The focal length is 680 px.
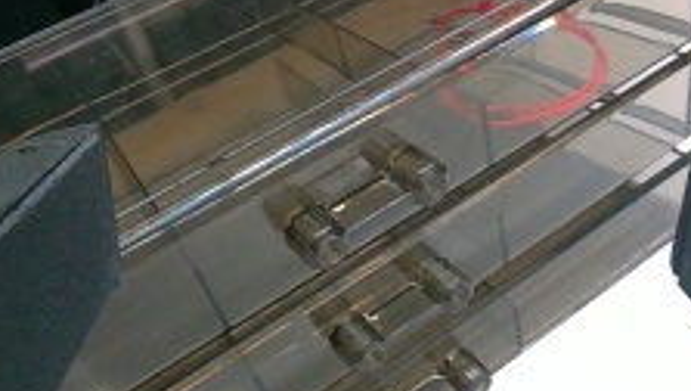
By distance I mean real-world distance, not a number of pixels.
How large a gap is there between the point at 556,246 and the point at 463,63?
7.0cm

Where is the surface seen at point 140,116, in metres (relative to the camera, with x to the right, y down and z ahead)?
(-0.069, -0.027, 0.227)

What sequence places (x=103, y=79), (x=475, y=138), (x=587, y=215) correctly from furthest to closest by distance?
(x=103, y=79) > (x=587, y=215) > (x=475, y=138)

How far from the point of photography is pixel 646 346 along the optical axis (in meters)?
0.197

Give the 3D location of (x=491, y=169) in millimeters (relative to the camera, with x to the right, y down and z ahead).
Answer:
(35, -6, 162)

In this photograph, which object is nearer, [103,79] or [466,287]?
[466,287]

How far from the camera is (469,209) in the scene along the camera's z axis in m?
0.163

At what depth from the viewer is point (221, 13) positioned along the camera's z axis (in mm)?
237

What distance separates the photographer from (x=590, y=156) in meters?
0.180

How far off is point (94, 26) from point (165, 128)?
41 millimetres

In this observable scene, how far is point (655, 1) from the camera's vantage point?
0.551ft

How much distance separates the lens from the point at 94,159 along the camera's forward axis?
0.296 ft

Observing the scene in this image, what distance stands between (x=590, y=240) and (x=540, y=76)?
0.200 feet

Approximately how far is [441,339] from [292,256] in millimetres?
56

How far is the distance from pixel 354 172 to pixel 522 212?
0.183 feet

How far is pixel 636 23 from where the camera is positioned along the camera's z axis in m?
0.168

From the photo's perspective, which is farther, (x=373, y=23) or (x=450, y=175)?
(x=373, y=23)

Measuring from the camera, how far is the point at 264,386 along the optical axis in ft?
0.500

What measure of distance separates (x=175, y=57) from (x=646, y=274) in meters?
0.173

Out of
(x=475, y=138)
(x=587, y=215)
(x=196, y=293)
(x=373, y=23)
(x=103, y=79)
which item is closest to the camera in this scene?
(x=196, y=293)

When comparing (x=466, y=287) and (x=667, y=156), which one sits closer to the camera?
(x=466, y=287)

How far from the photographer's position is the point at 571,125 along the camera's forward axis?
0.171 meters

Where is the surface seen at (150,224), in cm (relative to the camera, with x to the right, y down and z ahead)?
(-3.6, 0.5, 12.5)
